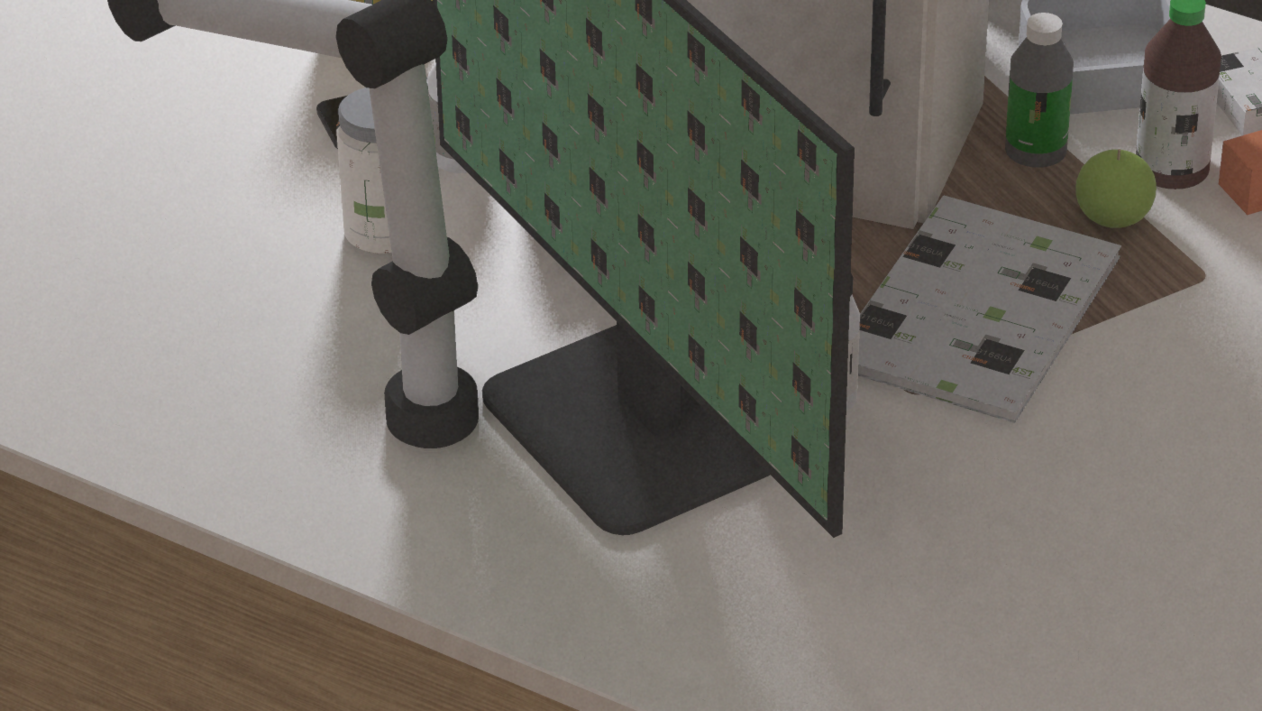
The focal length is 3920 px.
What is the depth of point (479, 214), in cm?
338.6
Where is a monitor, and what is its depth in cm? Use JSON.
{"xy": [666, 248], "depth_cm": 297.7}
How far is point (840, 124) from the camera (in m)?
3.313
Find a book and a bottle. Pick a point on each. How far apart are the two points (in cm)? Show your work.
Book: at (980, 307), depth: about 326.1 cm
Bottle: at (1039, 95), depth: about 337.7 cm
Difference in the image plane: about 19.4 cm
Depth difference = 337.7 - 326.1 = 11.6 cm
Total distance = sqrt(difference in the image plane^2 + depth difference^2) = sqrt(19.4^2 + 11.6^2) = 22.6 cm
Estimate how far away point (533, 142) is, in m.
3.120
